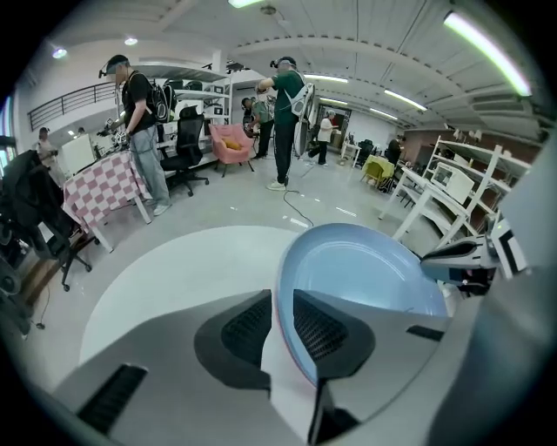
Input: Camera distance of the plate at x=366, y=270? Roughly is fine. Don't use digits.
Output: Sixteen centimetres.
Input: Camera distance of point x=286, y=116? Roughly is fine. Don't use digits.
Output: One hundred twenty-eight centimetres.
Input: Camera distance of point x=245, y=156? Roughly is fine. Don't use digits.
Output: Two hundred six centimetres.
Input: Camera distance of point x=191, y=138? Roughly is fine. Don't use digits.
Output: One hundred thirty-seven centimetres.
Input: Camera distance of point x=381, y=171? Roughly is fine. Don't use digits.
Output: Two hundred twenty-eight centimetres.
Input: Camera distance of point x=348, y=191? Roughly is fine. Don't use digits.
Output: Two hundred twenty-four centimetres.
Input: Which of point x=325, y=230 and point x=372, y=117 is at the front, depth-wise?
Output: Point x=325, y=230.
